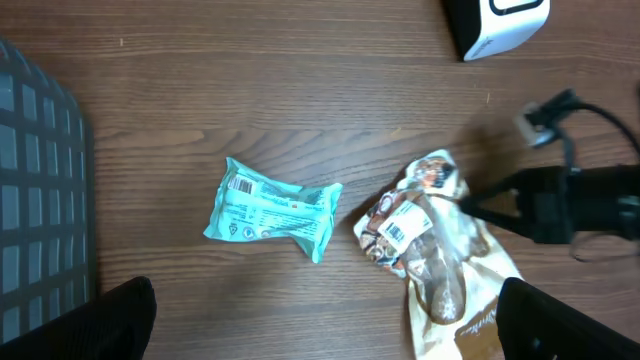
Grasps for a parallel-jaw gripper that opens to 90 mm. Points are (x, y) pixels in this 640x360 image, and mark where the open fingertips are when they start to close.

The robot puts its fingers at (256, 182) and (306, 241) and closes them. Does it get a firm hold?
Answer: No

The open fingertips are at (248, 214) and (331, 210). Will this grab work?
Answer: No

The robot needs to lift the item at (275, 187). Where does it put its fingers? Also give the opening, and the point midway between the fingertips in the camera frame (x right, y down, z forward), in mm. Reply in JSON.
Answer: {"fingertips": [[262, 249], [282, 173]], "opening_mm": 85, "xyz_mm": [-53, 32, 348]}

